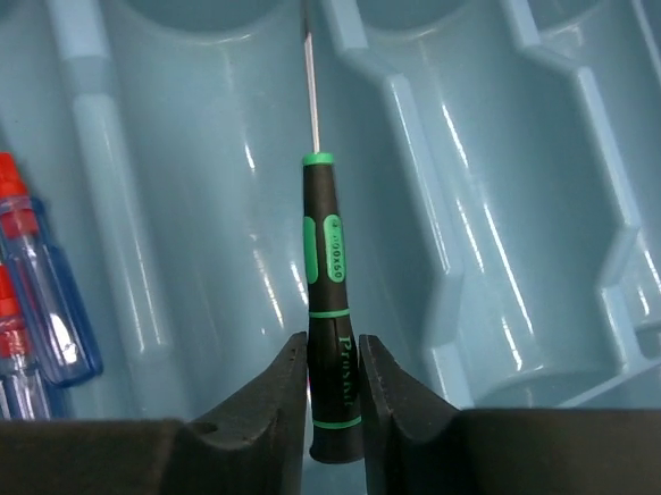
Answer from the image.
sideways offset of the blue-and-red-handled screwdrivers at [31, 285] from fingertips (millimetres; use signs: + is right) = -121
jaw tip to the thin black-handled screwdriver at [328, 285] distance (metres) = 0.025
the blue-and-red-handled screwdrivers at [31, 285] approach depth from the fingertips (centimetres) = 3.5
